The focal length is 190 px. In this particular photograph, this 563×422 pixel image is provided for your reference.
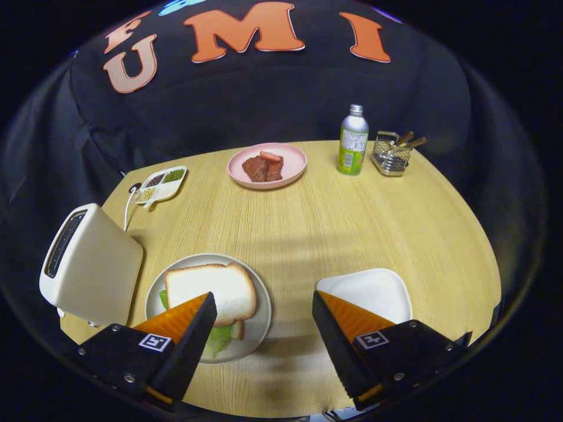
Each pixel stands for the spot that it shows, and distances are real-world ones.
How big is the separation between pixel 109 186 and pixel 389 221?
3.972ft

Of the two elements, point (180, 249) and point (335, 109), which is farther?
point (335, 109)

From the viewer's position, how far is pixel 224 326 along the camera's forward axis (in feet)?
0.653

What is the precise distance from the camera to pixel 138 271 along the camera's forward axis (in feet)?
0.900

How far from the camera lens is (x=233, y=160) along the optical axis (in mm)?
521

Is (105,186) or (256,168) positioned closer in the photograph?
(256,168)

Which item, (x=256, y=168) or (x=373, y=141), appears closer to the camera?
(x=256, y=168)

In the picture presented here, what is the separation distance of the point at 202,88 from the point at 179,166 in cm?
35.4

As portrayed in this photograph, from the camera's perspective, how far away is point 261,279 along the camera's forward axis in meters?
0.284

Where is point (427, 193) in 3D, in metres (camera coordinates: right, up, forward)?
(0.393, 0.060, 0.404)

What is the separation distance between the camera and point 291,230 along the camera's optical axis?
1.174 feet

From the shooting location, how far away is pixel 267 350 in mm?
192

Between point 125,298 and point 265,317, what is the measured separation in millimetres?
248

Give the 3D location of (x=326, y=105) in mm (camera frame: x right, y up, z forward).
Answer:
(169, 433, 581)

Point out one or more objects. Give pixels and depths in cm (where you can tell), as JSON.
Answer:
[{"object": "cream toaster", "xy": [89, 266]}, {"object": "green-and-silver bottle", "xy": [353, 140], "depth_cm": 39.1}, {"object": "bread slice", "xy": [228, 286], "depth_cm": 23.1}, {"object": "wooden table", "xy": [329, 228], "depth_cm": 35.4}, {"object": "round grey plate", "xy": [259, 328], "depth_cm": 21.3}, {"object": "wire caddy", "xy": [391, 155]}]

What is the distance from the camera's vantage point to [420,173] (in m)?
0.467

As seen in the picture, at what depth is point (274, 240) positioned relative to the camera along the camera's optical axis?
34.3cm

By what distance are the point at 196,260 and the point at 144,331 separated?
23.1cm
